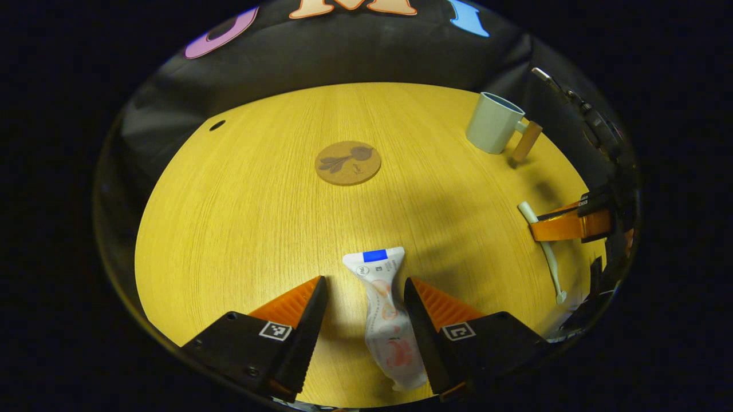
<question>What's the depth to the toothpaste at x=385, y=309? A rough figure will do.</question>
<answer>5 inches</answer>
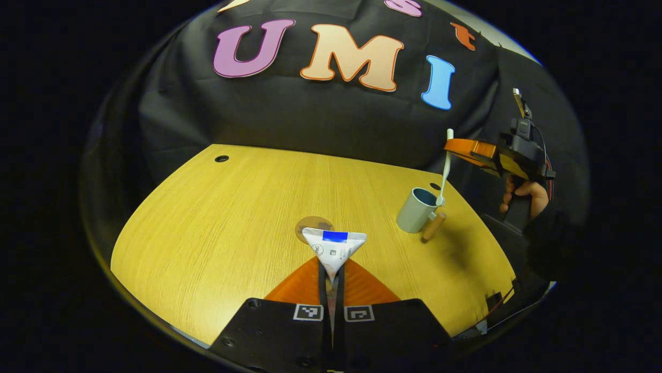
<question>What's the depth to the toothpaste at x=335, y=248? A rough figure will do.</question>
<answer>5 inches</answer>
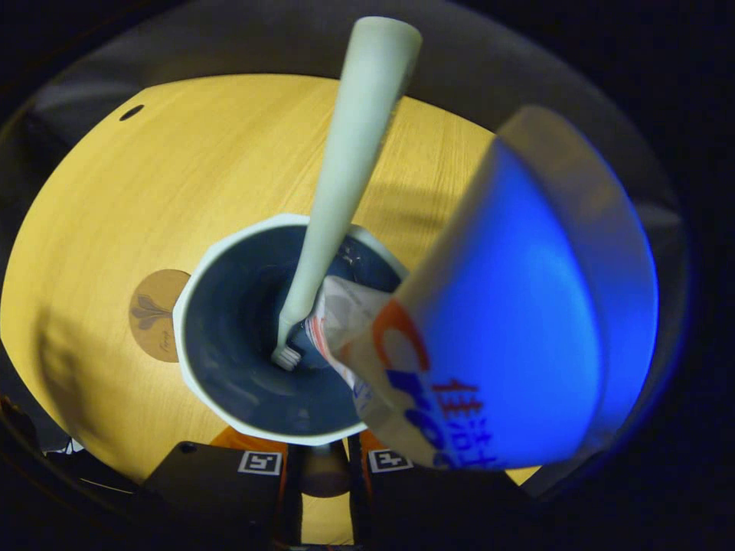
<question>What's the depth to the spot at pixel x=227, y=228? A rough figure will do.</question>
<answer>8 inches</answer>
